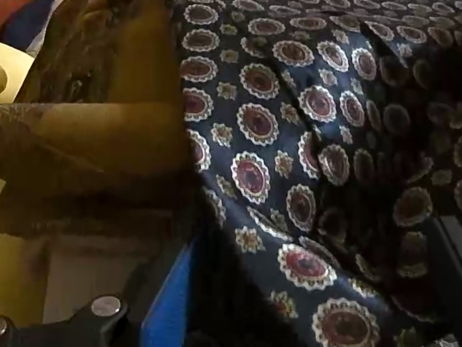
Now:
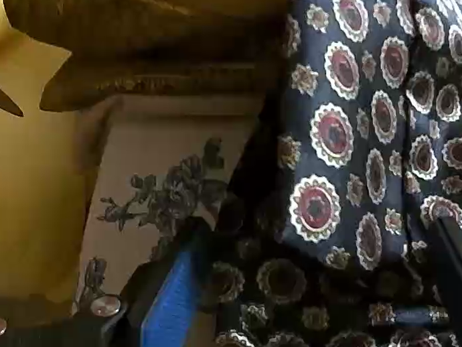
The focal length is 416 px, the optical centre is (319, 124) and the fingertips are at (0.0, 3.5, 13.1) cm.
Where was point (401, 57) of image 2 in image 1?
[307, 201]
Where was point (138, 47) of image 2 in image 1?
[64, 194]
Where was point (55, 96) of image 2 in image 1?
[0, 223]
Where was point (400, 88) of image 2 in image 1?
[312, 230]
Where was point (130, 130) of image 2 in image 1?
[68, 263]
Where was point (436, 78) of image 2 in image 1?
[345, 208]
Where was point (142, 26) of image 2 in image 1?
[62, 178]
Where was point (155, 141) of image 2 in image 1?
[94, 267]
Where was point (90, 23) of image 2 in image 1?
[18, 164]
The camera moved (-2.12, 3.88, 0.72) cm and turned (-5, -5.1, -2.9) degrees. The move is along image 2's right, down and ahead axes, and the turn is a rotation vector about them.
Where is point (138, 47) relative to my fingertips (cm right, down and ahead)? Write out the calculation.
Same point in image 1: (64, 194)
Lens distortion: too large to triangulate
Depth by eye ≈ 14.2 cm
Right of the camera ≈ -6.7 cm
Down from the camera ≈ -2.9 cm
From the fingertips = (right, down, depth) − fingertips = (-6.7, -2.9, 14.2) − (0.0, 3.5, 13.1) = (-6.7, -6.4, 1.1) cm
Between the fingers? no
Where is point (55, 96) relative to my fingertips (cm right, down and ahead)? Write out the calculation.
Same point in image 1: (0, 223)
Lens distortion: too large to triangulate
Depth by eye ≈ 16.0 cm
Right of the camera ≈ -11.9 cm
Down from the camera ≈ -1.3 cm
From the fingertips = (right, down, depth) − fingertips = (-11.9, -1.3, 16.0) − (0.0, 3.5, 13.1) = (-11.9, -4.8, 2.9) cm
Between the fingers? no
